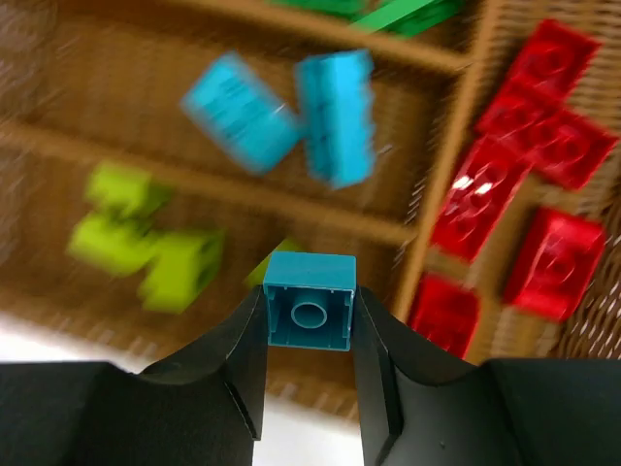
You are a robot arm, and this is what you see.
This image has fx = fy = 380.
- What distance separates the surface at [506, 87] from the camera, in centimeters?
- 20.3 cm.
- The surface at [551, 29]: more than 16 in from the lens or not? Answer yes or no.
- No.
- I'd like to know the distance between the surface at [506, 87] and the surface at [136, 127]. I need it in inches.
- 8.8 in.
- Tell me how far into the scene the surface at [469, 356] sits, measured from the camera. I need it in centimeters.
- 24.1 cm.
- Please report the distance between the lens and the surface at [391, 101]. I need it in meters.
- 0.230 m.
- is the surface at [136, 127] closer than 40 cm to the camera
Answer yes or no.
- Yes.
